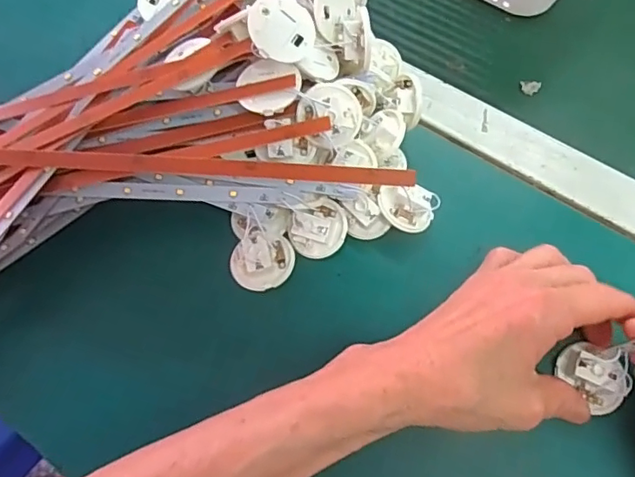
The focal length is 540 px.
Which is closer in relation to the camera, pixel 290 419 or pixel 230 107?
pixel 290 419

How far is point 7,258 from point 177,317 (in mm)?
109

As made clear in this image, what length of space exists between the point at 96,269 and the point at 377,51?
234 millimetres

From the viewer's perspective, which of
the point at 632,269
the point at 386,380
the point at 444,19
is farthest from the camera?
the point at 444,19

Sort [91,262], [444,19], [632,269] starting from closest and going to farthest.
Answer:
[632,269] < [91,262] < [444,19]

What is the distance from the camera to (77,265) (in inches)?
14.64

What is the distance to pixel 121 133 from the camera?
357 millimetres

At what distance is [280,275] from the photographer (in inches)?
13.33

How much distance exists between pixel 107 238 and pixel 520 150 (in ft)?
0.922

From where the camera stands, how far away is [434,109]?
14.93 inches

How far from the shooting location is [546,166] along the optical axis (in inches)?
13.83

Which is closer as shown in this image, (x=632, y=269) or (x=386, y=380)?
(x=386, y=380)

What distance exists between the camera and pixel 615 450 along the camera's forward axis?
0.930 ft

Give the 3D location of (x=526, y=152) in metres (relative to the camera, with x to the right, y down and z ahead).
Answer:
(0.145, -0.060, 0.357)

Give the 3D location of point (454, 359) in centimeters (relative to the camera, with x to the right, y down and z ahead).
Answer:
(6.5, 5.6, 25.3)

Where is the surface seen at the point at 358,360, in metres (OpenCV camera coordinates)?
(0.023, 0.061, 0.282)

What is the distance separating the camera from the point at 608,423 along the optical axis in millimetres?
287

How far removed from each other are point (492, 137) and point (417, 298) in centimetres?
12.6

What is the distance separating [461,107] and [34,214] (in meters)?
0.287

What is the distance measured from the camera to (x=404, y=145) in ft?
1.205

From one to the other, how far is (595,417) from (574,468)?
0.096 ft

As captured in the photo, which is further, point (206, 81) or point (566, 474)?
point (206, 81)

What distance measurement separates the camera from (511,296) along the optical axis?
10.20 inches
